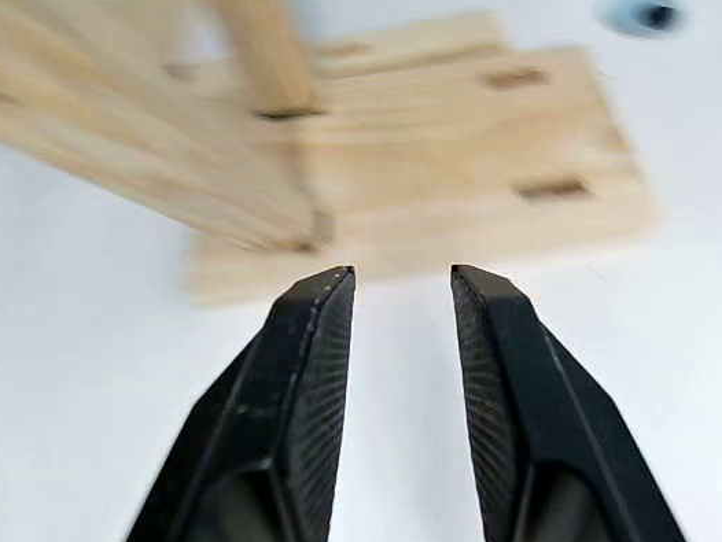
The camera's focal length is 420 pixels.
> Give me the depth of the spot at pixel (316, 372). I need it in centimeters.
The camera is 6.5 cm from the spot at pixel (316, 372).
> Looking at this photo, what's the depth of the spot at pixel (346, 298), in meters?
I'd estimate 0.090 m.
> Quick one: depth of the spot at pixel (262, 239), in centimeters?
The spot at pixel (262, 239) sits about 21.4 cm away.
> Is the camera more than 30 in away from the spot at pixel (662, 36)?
Nope
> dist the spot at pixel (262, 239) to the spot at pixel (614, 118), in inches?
About 8.8 in, straight-line.
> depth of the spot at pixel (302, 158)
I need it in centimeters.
Roughly 25.8 cm from the viewpoint.
